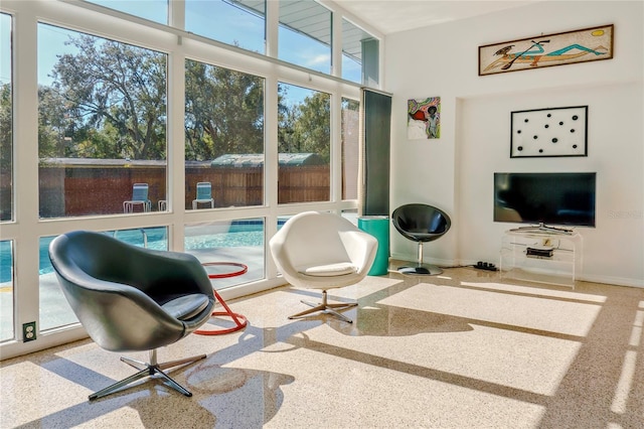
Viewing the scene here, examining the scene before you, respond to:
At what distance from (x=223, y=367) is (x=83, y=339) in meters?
1.21

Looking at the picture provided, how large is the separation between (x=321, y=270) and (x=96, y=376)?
69.3 inches

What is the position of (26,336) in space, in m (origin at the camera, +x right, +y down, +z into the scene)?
(-1.96, 0.81, 2.99)

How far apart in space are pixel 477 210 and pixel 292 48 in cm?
325

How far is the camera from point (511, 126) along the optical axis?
19.0ft

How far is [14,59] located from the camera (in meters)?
2.89

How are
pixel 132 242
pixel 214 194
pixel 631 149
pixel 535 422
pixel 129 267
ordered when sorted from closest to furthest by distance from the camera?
pixel 535 422 < pixel 129 267 < pixel 132 242 < pixel 214 194 < pixel 631 149

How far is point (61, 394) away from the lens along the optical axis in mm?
2475

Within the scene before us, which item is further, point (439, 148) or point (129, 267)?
point (439, 148)

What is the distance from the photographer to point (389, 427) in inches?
85.6

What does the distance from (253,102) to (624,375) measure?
12.6ft

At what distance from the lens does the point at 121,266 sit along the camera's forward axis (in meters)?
2.84

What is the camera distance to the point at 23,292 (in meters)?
2.98

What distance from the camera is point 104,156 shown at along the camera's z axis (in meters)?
3.40

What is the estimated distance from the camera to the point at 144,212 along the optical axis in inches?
144

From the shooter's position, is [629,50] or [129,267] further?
[629,50]

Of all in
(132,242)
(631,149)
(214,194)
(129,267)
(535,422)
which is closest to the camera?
(535,422)

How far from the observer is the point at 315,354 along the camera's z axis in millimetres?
3070

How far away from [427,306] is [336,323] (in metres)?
1.02

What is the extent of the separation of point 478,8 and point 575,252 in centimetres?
316

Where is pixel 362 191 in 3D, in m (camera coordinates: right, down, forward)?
(0.54, -0.30, 5.98)

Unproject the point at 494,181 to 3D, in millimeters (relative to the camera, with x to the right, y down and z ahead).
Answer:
(2213, -419, 5770)
